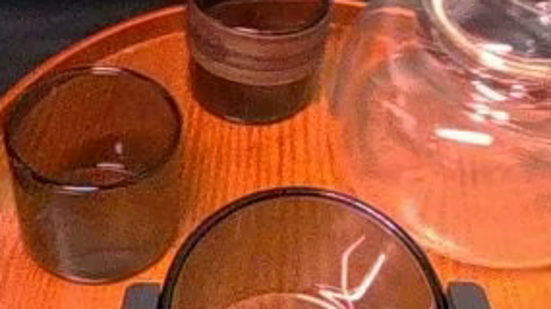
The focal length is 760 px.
**I need the width of the smooth cup located at [93, 132].
(A) 5.8 cm
(B) 16.5 cm
(C) 9.8 cm
(D) 27.8 cm**
(A)

**I'd like to know the distance between the teapot located at [497, 109] and the smooth cup located at [93, 132].
(A) 16.9 cm
(B) 8.6 cm**
(A)

**Give me a length estimate for the smooth cup located at [93, 132].
(A) 8.4 cm
(B) 13.7 cm
(C) 5.1 cm
(D) 3.2 cm**
(A)

**How far does the camera sit from the teapot?
(A) 28.8 cm
(B) 14.0 cm
(C) 9.8 cm
(D) 20.1 cm**
(A)

